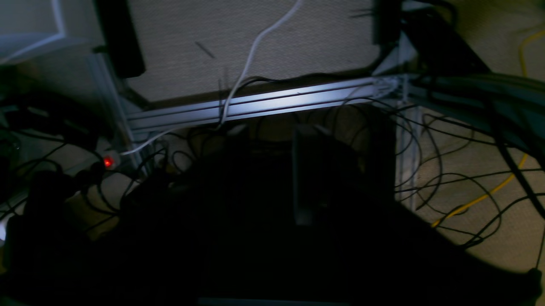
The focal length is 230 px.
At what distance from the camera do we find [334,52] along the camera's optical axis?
567 mm

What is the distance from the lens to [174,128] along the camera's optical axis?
0.69 metres

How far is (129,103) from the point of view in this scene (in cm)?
68.2

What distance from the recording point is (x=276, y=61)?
0.60 metres

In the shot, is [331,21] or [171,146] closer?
[331,21]

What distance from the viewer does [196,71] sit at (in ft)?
2.12

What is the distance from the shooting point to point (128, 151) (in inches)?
28.37

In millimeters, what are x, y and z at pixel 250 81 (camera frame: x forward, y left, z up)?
(634, 73, 203)

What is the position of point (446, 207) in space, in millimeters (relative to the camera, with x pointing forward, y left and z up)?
(743, -549, -167)

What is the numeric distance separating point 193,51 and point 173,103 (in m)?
0.17

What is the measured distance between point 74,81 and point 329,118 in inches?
29.85

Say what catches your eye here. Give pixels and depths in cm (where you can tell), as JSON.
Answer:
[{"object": "silver aluminium frame rail", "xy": [273, 101], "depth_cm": 62.8}, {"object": "small red indicator light", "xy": [108, 161], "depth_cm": 63.7}, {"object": "white cable", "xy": [255, 46]}]

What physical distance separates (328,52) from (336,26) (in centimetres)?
6.0

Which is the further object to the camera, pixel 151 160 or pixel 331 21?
pixel 151 160

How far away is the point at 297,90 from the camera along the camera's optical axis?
609mm

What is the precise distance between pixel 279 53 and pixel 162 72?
0.35 meters

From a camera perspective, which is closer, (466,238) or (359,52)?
(359,52)

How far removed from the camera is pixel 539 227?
730 mm
